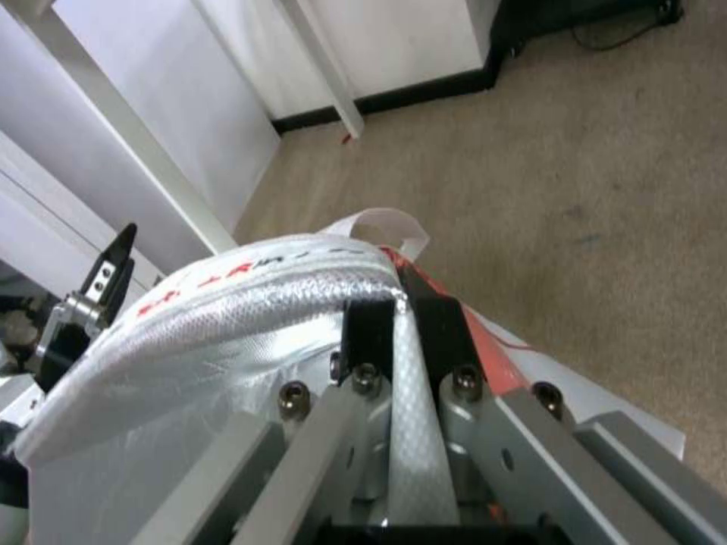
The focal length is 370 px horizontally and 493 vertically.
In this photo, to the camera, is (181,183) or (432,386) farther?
(181,183)

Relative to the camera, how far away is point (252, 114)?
1433 millimetres

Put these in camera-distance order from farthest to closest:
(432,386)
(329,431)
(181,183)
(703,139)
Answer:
(181,183) > (703,139) > (432,386) > (329,431)

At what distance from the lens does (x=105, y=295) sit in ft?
0.965

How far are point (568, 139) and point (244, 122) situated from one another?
1116mm

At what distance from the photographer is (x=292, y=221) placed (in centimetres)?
120.7

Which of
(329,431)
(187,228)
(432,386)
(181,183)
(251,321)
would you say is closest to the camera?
(329,431)

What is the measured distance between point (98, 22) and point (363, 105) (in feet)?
2.572

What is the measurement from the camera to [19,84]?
962 mm

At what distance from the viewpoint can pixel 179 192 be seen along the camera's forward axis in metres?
0.814

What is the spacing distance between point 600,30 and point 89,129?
1393mm

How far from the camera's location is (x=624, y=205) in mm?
651

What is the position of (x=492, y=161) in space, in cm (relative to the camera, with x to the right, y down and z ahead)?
(30.4, -19.5, 86.4)

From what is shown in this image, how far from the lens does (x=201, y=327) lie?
0.124 meters

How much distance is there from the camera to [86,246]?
1043 mm

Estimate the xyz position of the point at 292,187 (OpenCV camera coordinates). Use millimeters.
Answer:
(-253, -226, 1310)

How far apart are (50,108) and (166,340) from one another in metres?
1.244

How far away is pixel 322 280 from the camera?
4.71 inches

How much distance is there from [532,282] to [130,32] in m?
1.228

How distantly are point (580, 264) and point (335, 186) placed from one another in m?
0.728

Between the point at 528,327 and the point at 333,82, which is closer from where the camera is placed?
the point at 528,327

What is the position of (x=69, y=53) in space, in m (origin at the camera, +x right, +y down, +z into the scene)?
(-0.519, -0.290, 0.644)

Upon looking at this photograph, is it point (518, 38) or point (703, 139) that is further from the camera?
point (518, 38)
